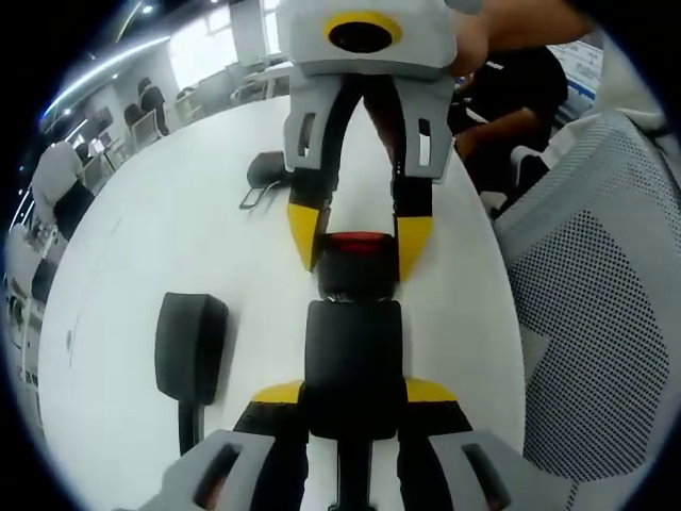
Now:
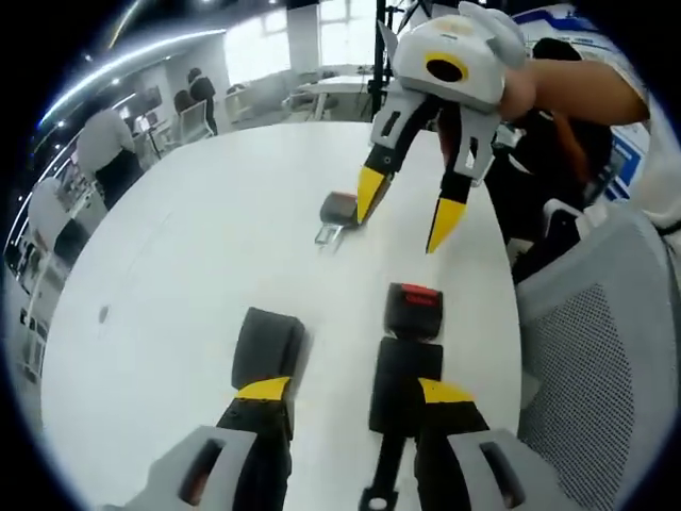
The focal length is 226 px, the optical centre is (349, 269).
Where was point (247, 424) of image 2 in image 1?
on the gripper
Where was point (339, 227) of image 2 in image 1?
[269, 186]
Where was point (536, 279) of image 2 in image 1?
[515, 211]
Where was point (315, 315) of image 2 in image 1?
[240, 287]
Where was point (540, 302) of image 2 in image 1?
[523, 238]
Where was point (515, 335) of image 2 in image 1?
[501, 278]
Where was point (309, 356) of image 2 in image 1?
[235, 337]
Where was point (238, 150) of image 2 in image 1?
[179, 144]
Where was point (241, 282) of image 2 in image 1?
[170, 268]
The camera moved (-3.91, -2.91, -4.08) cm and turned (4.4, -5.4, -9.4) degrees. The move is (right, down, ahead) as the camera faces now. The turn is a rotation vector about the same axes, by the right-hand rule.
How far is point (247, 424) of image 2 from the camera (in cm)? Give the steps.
In image 1: it moves with the camera, so can't triangulate
Estimated depth ≈ 6.3 cm
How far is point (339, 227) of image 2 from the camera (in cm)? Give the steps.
In image 1: (269, 186)
Lens distortion: too large to triangulate
Estimated depth ≈ 27.1 cm
